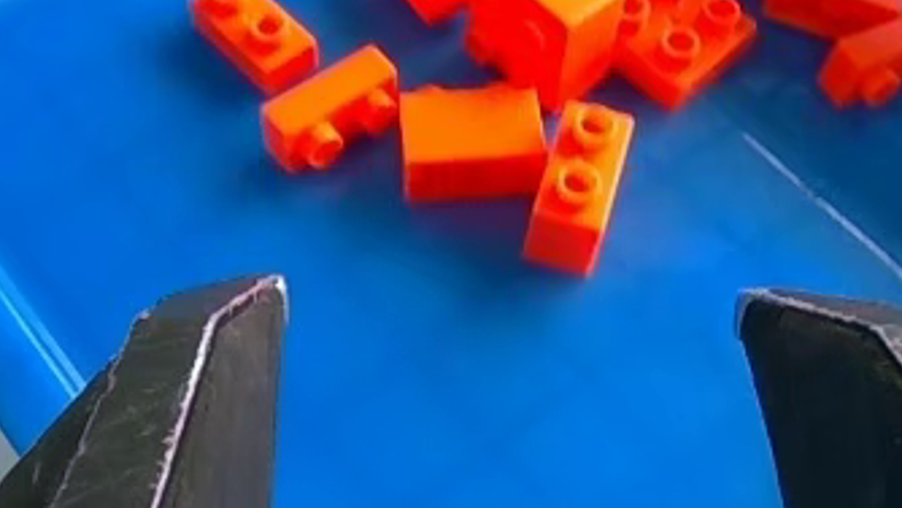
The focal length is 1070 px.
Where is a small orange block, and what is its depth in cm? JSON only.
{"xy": [233, 12], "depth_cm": 24.8}
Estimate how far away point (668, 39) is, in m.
0.246
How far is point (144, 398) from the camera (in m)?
0.073
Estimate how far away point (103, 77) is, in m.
0.250
